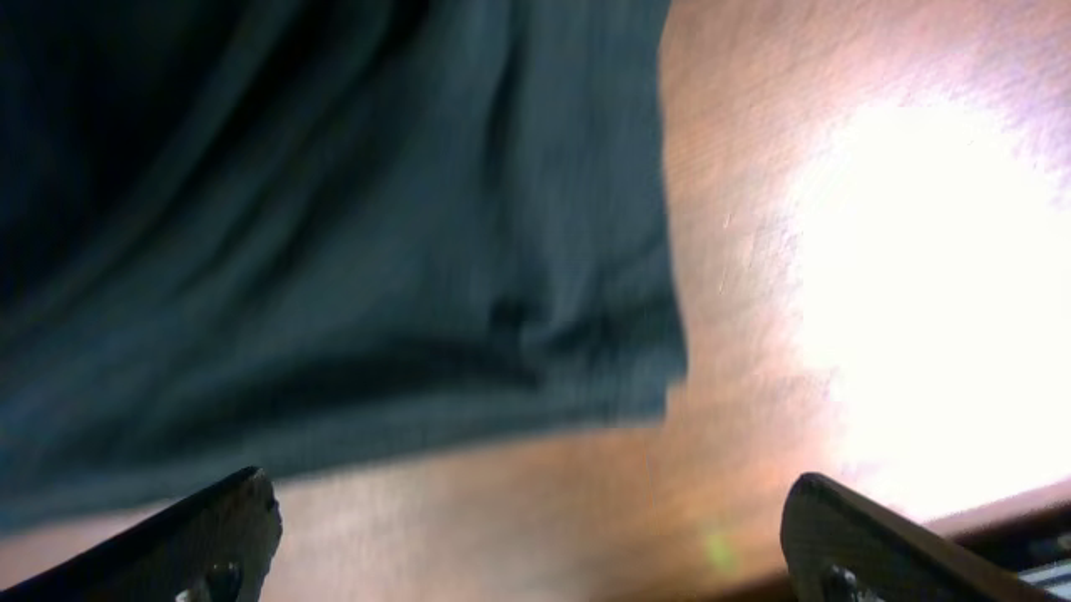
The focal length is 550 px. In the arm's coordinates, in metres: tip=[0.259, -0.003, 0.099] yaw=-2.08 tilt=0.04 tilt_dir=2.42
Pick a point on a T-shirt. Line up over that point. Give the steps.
T-shirt: pixel (337, 276)
Where the gripper would land: (535, 257)
Error right in the picture ≈ -0.072 m
Error up in the picture ≈ -0.008 m
Picture right, in the arm's axes = (cos(yaw), sin(yaw)) = (cos(-2.08), sin(-2.08)) = (-0.487, -0.873)
Picture up, in the arm's axes = (-sin(yaw), cos(yaw)) = (0.873, -0.487)
Move = error right · picture right + error up · picture up = -0.072 · (-0.487, -0.873) + (-0.008) · (0.873, -0.487) = (0.028, 0.067) m
Target = tip + move = (0.259, -0.003) + (0.028, 0.067) = (0.287, 0.064) m
Length of the move = √(0.028² + 0.067²) = 0.073 m
Lined up to begin with (within 0.02 m)? 0.073 ≥ 0.02, so no
